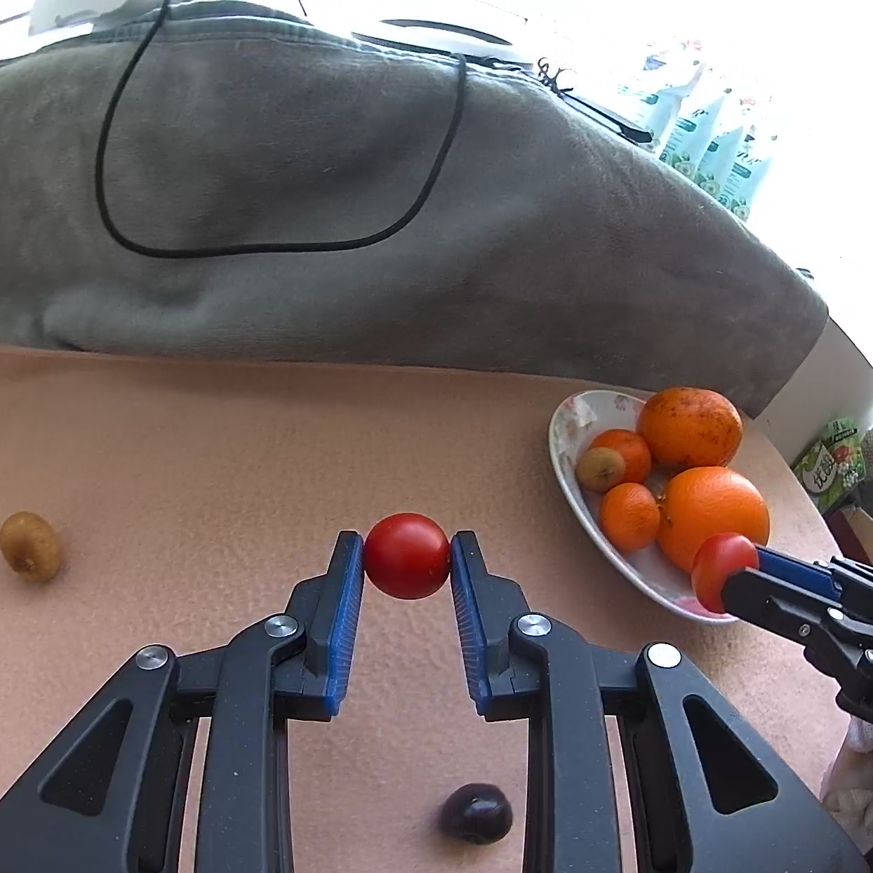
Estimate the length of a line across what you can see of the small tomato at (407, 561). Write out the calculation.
Actual span ≈ 2.5 cm
Edge pixels: (407, 512), (407, 600)
Apparent span = 600 - 512 = 88 px
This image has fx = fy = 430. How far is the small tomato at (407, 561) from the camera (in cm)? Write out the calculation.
Distance from the camera = focal length × actual span / apparent span = 430 × 2.5 / 88 = 12.2 cm
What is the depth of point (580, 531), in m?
0.219
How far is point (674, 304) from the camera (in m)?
0.267
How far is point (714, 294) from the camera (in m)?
0.266
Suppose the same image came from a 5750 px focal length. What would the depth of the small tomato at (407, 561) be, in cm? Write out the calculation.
Distance from the camera = focal length × actual span / apparent span = 5750 × 2.5 / 88 = 163.4 cm
